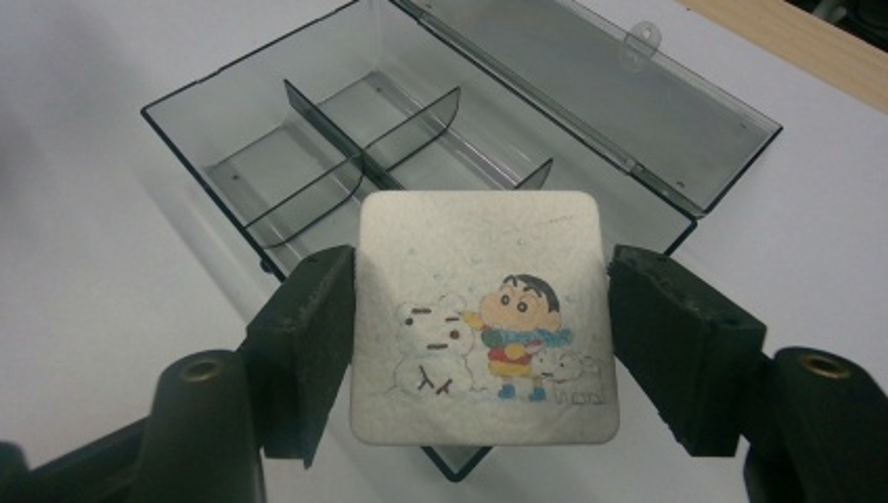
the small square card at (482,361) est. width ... 5.1 cm
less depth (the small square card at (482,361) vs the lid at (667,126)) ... The small square card
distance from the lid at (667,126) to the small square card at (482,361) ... 20.9 cm
